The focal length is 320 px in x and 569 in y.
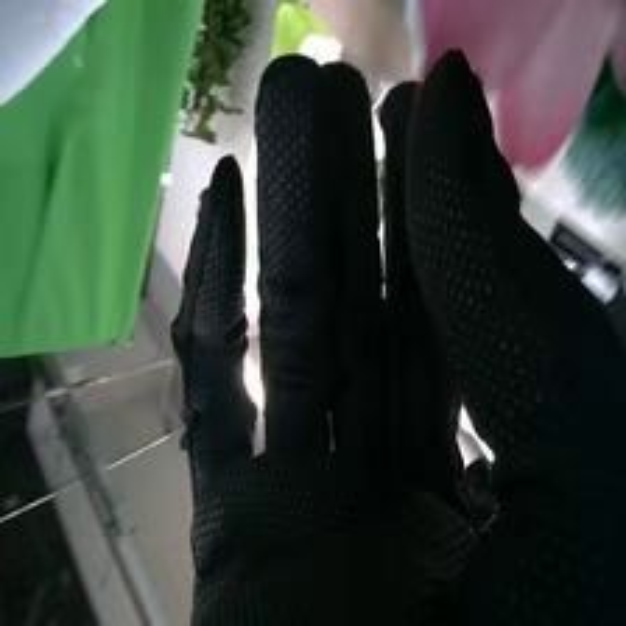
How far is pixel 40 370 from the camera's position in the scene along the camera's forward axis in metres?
2.655

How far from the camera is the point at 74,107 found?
0.847m

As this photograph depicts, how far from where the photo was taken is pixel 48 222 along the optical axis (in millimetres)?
883

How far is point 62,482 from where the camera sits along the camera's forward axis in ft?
8.411

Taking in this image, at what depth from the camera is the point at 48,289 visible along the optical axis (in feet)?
3.070

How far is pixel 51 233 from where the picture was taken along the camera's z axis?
897mm

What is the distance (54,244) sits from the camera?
91.1cm
